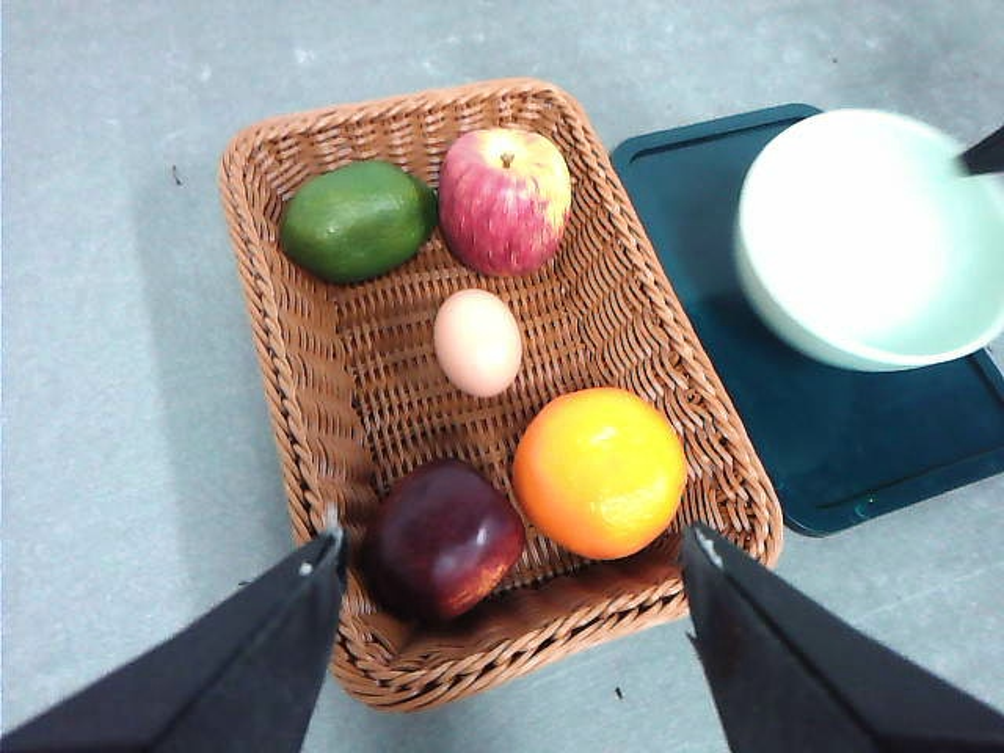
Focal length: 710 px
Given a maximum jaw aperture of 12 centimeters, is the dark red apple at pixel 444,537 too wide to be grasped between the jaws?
no
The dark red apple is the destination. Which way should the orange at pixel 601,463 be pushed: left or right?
left
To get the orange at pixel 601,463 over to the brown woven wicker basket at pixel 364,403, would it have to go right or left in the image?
left
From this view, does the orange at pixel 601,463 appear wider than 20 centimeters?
no
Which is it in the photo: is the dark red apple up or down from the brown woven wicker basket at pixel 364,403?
down
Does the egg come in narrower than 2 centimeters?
no
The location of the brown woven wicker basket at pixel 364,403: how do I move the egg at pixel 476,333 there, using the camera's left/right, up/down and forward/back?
left 5.9 centimeters / down 3.5 centimeters / forward 2.1 centimeters
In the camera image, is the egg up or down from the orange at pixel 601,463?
up
